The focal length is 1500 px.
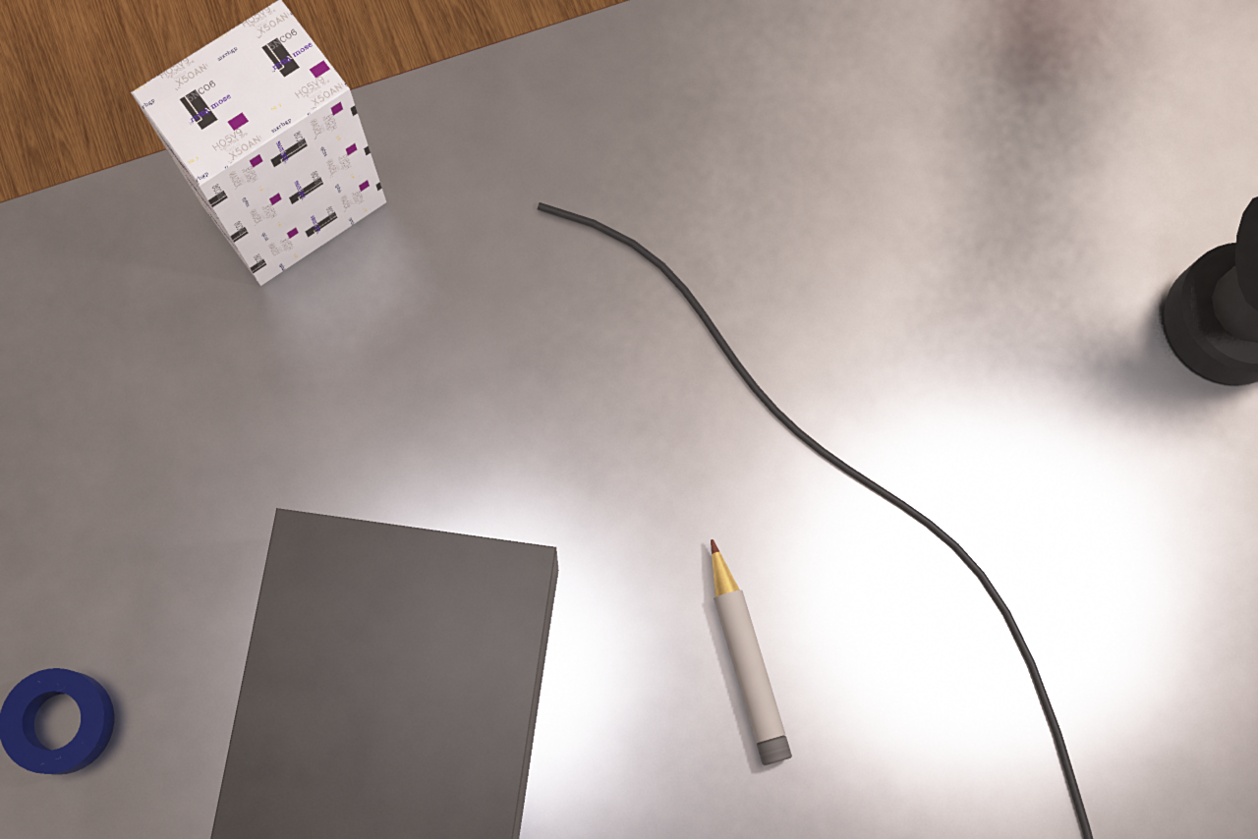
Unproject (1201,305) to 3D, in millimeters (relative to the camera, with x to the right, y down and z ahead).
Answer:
(341, -68, 891)

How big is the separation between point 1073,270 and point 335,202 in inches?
17.86

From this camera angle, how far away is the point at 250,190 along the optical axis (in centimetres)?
80.4

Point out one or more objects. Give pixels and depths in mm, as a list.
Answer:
- box (266, 139): 773 mm

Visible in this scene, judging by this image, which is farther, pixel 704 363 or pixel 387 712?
pixel 704 363

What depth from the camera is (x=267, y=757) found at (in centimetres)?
76.3

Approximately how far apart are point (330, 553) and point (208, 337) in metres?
0.192

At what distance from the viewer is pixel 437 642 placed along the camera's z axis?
2.561ft

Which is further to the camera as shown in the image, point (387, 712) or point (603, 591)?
point (603, 591)

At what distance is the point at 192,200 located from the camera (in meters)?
0.926

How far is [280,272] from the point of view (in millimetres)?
915

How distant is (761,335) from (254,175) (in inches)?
12.38

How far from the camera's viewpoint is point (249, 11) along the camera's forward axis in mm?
1864

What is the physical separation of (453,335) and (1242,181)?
508mm

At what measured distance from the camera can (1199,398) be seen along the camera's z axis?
2.996 ft

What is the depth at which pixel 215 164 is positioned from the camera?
30.27 inches

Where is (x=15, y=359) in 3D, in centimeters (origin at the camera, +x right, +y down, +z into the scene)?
(-36.8, -3.6, 89.8)
